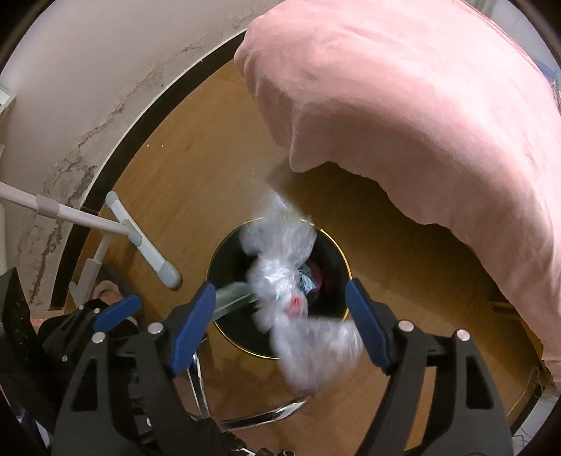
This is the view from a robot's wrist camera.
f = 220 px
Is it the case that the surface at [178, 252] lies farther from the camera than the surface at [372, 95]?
yes
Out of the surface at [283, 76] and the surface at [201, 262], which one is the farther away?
the surface at [201, 262]
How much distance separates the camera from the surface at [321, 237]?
35.9 centimeters
